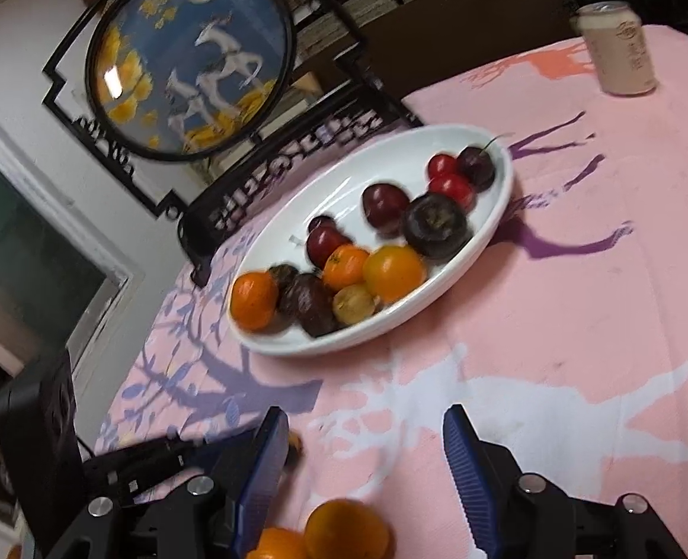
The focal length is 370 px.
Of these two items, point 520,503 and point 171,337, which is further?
point 171,337

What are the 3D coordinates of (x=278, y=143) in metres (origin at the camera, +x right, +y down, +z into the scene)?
(-0.092, -0.191, 0.481)

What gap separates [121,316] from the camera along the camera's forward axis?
3.893 feet

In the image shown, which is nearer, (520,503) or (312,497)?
(520,503)

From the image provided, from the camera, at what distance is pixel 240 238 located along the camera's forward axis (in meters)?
0.519

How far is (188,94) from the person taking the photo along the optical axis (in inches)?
16.66

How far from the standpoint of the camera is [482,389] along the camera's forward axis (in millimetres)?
158

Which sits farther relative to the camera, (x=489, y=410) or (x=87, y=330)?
(x=87, y=330)

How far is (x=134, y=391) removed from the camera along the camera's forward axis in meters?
0.438

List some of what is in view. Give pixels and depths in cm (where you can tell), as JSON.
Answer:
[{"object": "white plate", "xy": [401, 311], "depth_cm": 18.4}, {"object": "drink can", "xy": [618, 51]}, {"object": "black stand", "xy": [195, 59], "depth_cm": 39.7}]

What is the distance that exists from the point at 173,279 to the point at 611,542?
1513 mm

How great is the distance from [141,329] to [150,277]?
0.208 metres

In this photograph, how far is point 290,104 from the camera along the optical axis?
3.876ft

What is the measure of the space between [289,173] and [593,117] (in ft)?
1.363

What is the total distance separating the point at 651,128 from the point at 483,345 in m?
0.228

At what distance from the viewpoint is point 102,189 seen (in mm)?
1167

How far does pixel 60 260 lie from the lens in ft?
3.646

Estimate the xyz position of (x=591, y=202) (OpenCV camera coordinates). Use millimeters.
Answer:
(153, -53, 187)
